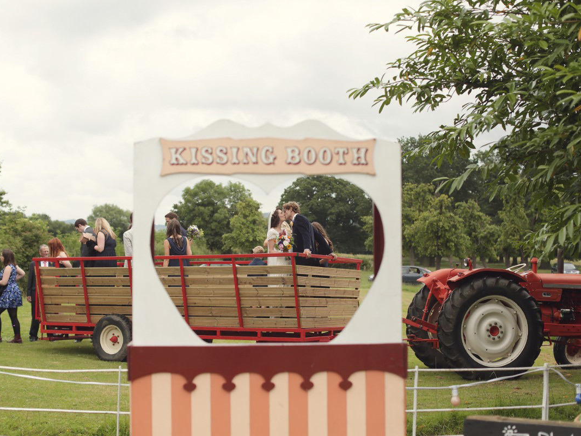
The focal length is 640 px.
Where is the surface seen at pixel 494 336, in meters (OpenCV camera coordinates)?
(2.54, 1.48, 8.01)

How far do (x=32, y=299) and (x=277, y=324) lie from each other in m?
4.76

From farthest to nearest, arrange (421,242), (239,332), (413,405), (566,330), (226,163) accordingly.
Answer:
(421,242) → (566,330) → (239,332) → (413,405) → (226,163)

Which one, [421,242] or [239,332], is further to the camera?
[421,242]

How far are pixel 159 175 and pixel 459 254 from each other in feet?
118

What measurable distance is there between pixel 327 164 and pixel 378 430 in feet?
5.00

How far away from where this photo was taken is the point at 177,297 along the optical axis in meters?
7.59

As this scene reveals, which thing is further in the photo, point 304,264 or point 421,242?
point 421,242

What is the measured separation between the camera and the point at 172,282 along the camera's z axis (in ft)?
24.9

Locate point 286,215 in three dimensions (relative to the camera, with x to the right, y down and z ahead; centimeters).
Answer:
(-5, -3, 789)

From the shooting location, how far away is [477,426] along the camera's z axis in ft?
12.2

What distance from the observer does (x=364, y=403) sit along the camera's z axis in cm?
360

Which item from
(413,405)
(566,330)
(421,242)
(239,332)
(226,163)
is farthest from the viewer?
(421,242)

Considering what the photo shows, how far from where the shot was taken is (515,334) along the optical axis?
800 cm

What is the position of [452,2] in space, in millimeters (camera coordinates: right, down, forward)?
(1682, -2227, 6641)

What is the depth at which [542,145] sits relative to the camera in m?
5.59

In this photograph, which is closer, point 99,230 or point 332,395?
point 332,395

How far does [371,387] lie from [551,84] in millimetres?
3292

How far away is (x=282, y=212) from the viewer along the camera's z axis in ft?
27.6

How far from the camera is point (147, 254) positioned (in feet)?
11.7

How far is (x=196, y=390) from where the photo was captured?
3566 mm

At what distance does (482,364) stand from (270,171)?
17.5 ft

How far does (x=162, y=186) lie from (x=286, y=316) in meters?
3.77
